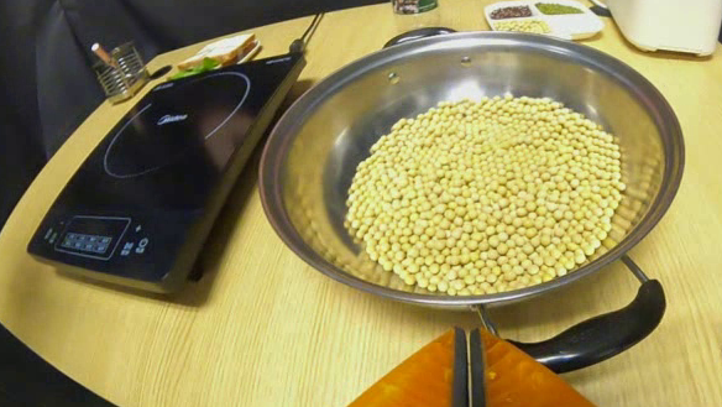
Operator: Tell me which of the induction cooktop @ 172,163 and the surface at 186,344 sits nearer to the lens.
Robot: the surface at 186,344
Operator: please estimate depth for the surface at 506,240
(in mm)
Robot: 210 mm
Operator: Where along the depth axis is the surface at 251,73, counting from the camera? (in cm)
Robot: 40.1 cm
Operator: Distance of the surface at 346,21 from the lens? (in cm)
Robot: 62.5 cm
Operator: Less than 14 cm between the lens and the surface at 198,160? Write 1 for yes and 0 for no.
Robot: 0
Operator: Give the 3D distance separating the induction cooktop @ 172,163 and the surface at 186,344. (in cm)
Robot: 16.4 cm
